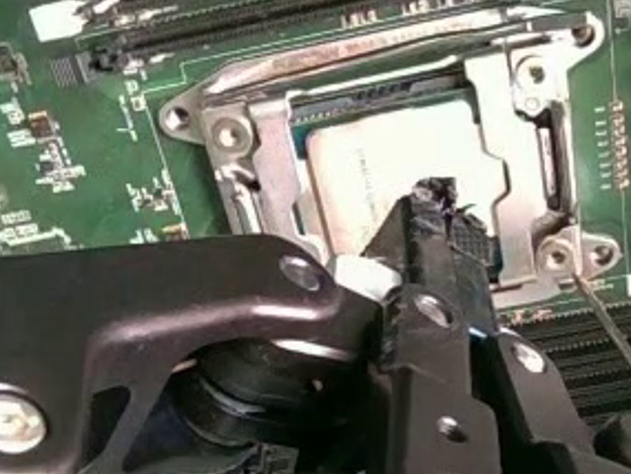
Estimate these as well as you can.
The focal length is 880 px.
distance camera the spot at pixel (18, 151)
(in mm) 214 mm
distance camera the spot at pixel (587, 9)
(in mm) 195 mm
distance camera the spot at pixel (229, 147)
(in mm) 205 mm
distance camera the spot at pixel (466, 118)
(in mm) 199 mm
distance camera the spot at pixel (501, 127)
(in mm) 199 mm
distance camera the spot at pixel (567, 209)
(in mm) 208 mm
